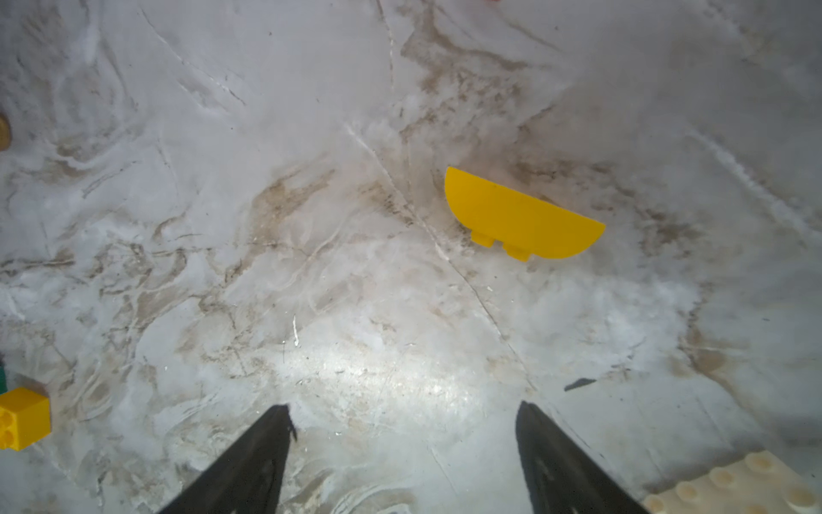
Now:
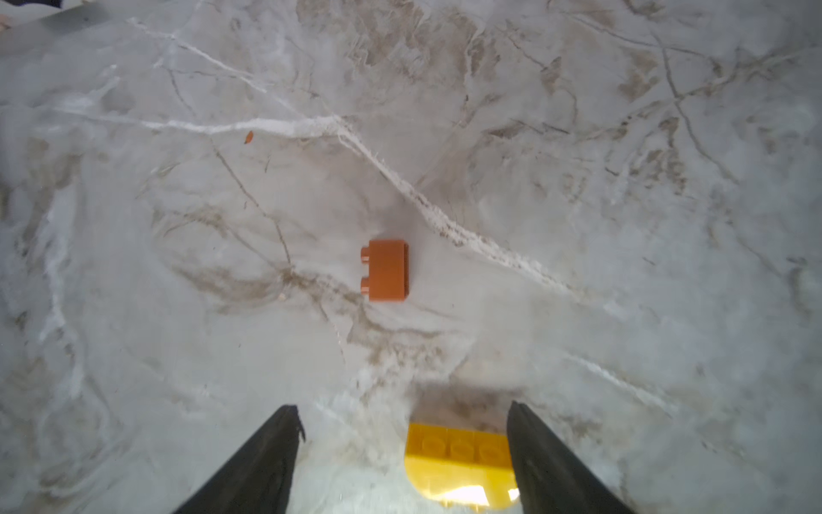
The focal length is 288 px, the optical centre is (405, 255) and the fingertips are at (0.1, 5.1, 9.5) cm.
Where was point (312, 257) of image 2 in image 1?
out of view
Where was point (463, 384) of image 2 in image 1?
[534, 140]
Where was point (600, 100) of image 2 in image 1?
out of view
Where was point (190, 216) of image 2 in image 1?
out of view
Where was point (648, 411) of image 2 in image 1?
[776, 233]
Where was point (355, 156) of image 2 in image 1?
out of view
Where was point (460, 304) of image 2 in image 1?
[566, 28]
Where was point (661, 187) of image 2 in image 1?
out of view
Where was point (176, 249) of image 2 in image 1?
out of view
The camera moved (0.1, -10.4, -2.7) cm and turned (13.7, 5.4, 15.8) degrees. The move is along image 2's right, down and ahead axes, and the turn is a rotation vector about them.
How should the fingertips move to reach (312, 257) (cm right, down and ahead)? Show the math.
Same point in image 1: out of view, so can't triangulate
Depth by eye ≈ 19.2 cm
Right of the camera = (x - centre x) · depth / focal length = (312 - 405) · 19.2 / 288 = -6.2 cm
Down from the camera = (y - centre y) · depth / focal length = (257 - 255) · 19.2 / 288 = 0.1 cm
From the fingertips = (right, down, depth) - fingertips = (-6.2, 0.1, 19.2) - (0.1, 5.1, 9.5) = (-6.3, -5.0, 9.7) cm
Between the fingers? no
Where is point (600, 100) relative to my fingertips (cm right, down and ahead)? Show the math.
Same point in image 1: out of view, so can't triangulate
Depth by eye ≈ 17.8 cm
Right of the camera ≈ 12.1 cm
Down from the camera ≈ -8.9 cm
From the fingertips = (right, down, depth) - fingertips = (12.1, -8.9, 17.8) - (0.1, 5.1, 9.5) = (12.0, -14.0, 8.3) cm
Between the fingers? no
